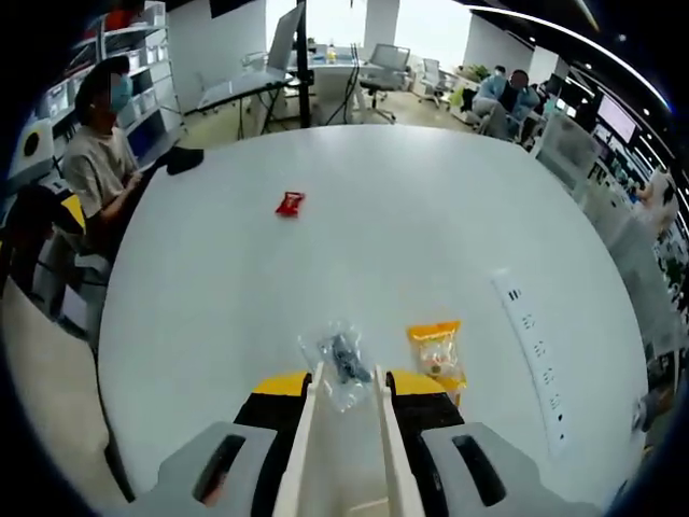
**Please tell me the depth of the point at x=518, y=323 as seen from the camera.**
22.5 centimetres from the camera.

**Quick sanity check: the orange snack packet at x=438, y=353 more than 10 centimetres out from the camera?**
yes

**What distance separates the white power strip at x=535, y=355 from the camera?**
20.0 centimetres.

**I'm wondering how far the point at x=230, y=378 is from the red wrapped sweet at x=290, y=203.**
About 22.8 centimetres apart.

**Quick one: depth of the white table at x=215, y=291?**
About 22.7 centimetres from the camera.

**Which of the point at x=352, y=389 or the red wrapped sweet at x=290, y=203 is the shorter distance from the camera?**
the point at x=352, y=389

